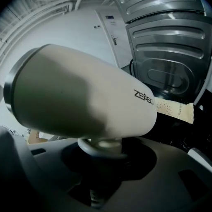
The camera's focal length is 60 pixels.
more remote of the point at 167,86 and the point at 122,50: the point at 122,50
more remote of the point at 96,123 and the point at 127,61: the point at 127,61
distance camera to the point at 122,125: 6.3 cm
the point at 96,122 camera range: 5.8 cm
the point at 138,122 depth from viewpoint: 6.7 cm
